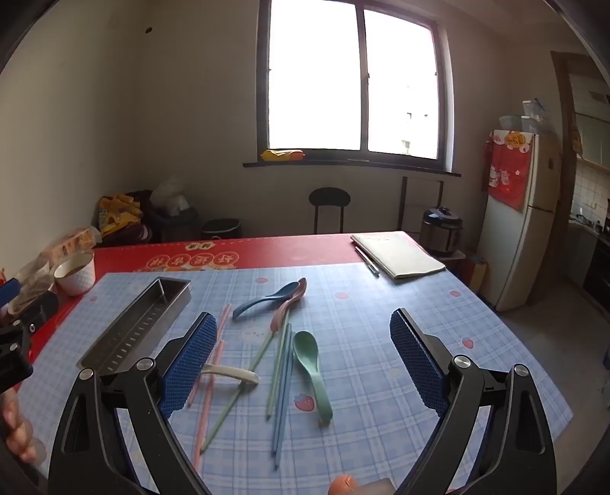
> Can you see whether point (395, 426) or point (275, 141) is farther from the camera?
point (275, 141)
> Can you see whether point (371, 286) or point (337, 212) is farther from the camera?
point (337, 212)
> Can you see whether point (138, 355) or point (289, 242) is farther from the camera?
point (289, 242)
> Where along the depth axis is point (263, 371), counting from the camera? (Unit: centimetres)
~30.4 cm
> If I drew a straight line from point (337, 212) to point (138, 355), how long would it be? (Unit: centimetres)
~133.9 cm
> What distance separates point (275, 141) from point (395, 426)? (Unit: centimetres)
~154.1 cm
